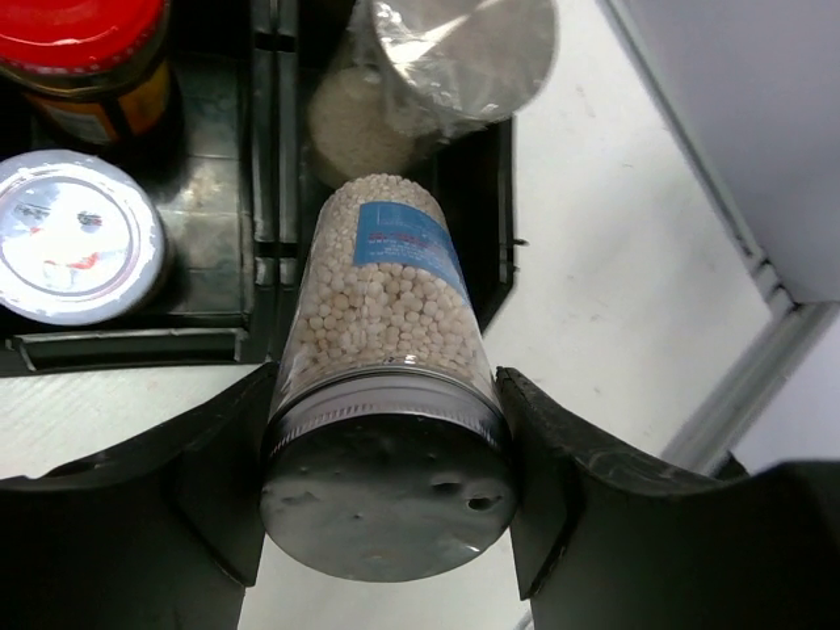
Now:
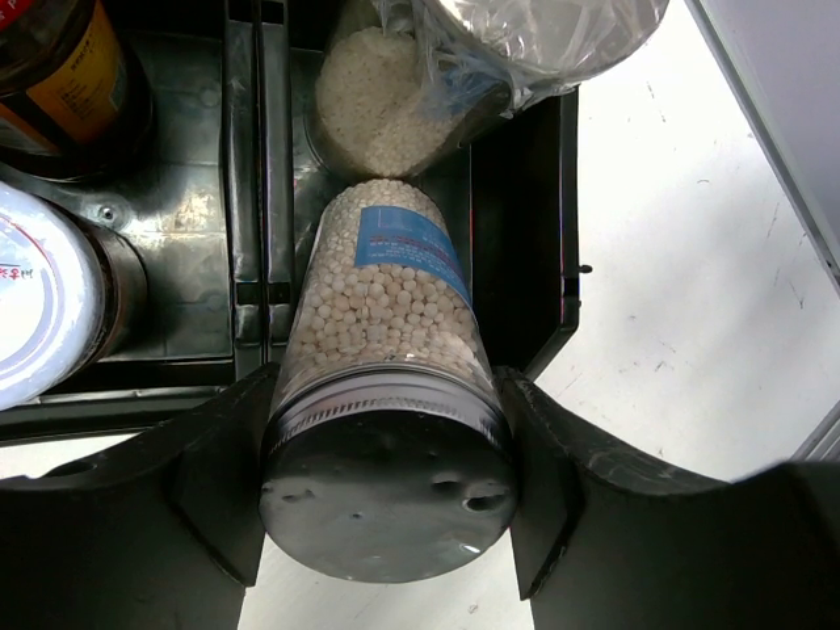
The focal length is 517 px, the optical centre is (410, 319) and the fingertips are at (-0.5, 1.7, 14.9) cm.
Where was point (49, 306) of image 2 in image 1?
[131, 247]
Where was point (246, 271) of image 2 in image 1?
[264, 233]
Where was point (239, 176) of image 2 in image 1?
[259, 161]
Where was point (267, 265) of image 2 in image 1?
[280, 230]
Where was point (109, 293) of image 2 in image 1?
[165, 249]
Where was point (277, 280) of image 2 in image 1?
[288, 241]
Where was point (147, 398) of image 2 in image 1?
[181, 336]
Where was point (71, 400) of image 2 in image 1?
[123, 336]
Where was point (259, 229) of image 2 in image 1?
[273, 202]
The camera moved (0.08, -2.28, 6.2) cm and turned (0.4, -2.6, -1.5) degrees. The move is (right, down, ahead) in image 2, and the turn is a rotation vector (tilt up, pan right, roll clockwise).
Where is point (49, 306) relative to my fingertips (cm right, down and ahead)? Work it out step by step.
Same point in image 1: (131, 247)
Lens distortion: small
With the camera's turn undone = (131, 247) rotated by (-0.4, 2.6, 1.5) degrees = (163, 245)
Parallax in x = 163 − 49 = 114 px
Pixels from centre = 163 − 410 = -247 px
Depth = (focal length × move right − pixels from centre × move ahead) ÷ parallax = (517 × 0.08 − (-247) × 6.2) ÷ 114 = (41.36 − (-1531.4)) ÷ 114 = 1572.76 ÷ 114 = 13.8 cm
Right of the camera ≈ -9.8 cm
Down from the camera ≈ -0.4 cm
From the fingertips = (right, down, depth) − fingertips = (-9.8, -0.4, 13.8) − (-0.5, 1.7, 14.9) = (-9.3, -2.1, -1.1) cm
Between the fingers? no
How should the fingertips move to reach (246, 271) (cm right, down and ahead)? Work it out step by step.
Same point in image 1: (264, 233)
Lens distortion: small
With the camera's turn undone = (264, 233) rotated by (-0.4, 2.6, 1.5) degrees = (291, 234)
Parallax in x = 291 − 246 = 45 px
Pixels from centre = 291 − 410 = -119 px
Depth = (focal length × move right − pixels from centre × move ahead) ÷ parallax = (517 × 0.08 − (-119) × 6.2) ÷ 45 = (41.36 − (-737.8)) ÷ 45 = 779.16 ÷ 45 = 17.3 cm
Right of the camera = (x − centre x) × depth ÷ focal length = (246 − 410) × 17.3 ÷ 517 = -5.5 cm
Down from the camera = (y − centre y) × depth ÷ focal length = (271 − 319) × 17.3 ÷ 517 = -1.6 cm
From the fingertips = (right, down, depth) − fingertips = (-5.5, -1.6, 17.3) − (-0.5, 1.7, 14.9) = (-5.0, -3.3, 2.4) cm
Between the fingers? no
